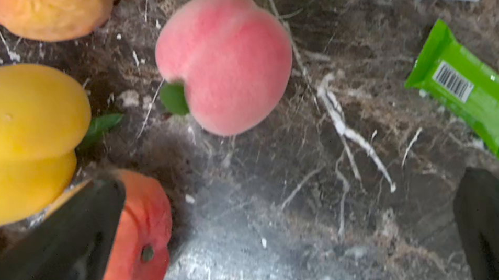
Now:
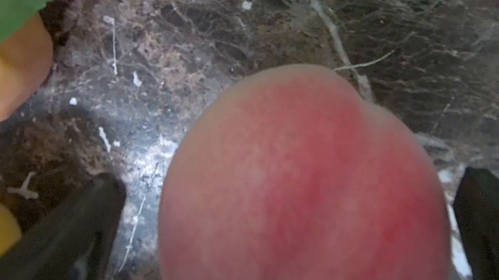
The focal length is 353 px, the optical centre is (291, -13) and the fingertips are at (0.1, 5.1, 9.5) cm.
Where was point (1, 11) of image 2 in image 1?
out of view
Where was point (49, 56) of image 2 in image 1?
[110, 8]
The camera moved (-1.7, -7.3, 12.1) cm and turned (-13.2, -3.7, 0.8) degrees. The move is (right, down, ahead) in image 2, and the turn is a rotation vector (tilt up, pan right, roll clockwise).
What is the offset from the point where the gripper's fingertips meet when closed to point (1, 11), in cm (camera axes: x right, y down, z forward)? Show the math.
Same point in image 1: out of view, so can't triangulate
Depth ≈ 10.7 cm
Right of the camera = (x − centre x) × depth ÷ focal length = (1 − 291) × 10.7 ÷ 353 = -8.8 cm
Down from the camera = (y − centre y) × depth ÷ focal length = (11 − (-13)) × 10.7 ÷ 353 = 0.7 cm
Offset = (right, down, depth) − fingertips = (-8.8, 0.7, 10.7) − (0.1, 5.1, 9.5) = (-8.9, -4.4, 1.2) cm
If I closed now, would that point be between the fingertips? no
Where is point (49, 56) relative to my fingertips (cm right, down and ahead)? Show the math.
Same point in image 1: (110, 8)
Lens distortion: small
With the camera's turn undone = (110, 8) rotated by (13.2, 3.7, -0.8) degrees = (136, -71)
Shift in y = -71 − 56 = -127 px
Pixels from centre = -71 − (-13) = -58 px
Depth = (focal length × move down − pixels from centre × move ahead) ÷ shift = (353 × (-7.3) − (-58) × 12.1) ÷ (-127) = (-2576.9 − (-701.8)) ÷ (-127) = -1875.1 ÷ (-127) = 14.8 cm
Right of the camera ≈ -10.2 cm
Down from the camera ≈ 2.7 cm
Offset = (right, down, depth) − fingertips = (-10.2, 2.7, 14.8) − (0.1, 5.1, 9.5) = (-10.3, -2.4, 5.3) cm
If I closed now, would that point be between the fingertips? no
